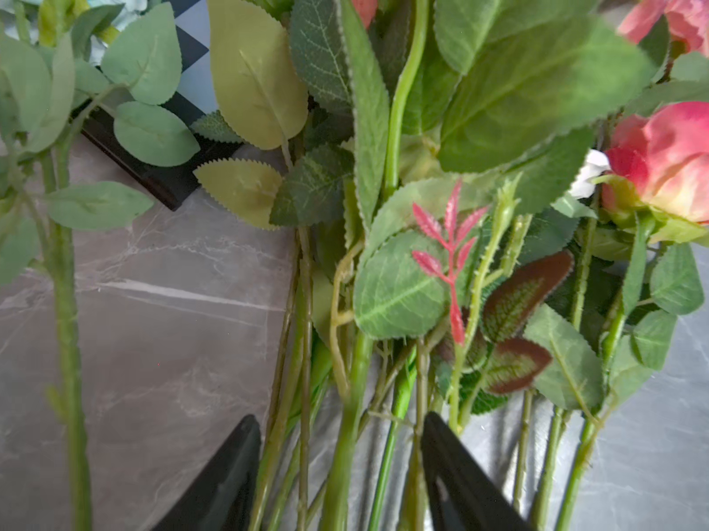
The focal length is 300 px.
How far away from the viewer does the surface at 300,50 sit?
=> 12 cm
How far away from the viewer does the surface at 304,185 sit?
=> 10 cm
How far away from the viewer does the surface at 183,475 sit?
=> 15 cm
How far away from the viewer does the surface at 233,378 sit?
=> 17 cm
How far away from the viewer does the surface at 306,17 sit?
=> 12 cm
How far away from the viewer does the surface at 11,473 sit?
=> 14 cm
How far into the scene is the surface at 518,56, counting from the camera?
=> 7 cm
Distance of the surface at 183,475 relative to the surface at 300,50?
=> 20 cm
